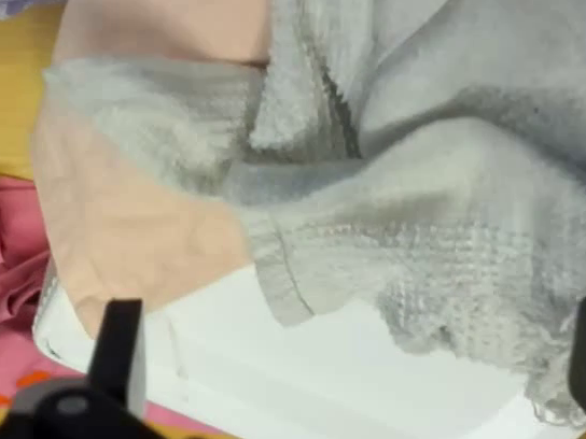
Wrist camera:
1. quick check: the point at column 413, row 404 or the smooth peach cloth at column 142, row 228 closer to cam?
smooth peach cloth at column 142, row 228
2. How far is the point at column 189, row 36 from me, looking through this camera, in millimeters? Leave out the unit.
275
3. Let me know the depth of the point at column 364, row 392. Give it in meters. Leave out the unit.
0.387
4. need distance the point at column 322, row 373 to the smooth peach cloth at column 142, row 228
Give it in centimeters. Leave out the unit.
11.7
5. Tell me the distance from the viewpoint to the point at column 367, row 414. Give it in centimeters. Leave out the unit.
39.5
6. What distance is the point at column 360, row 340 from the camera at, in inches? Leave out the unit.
14.5
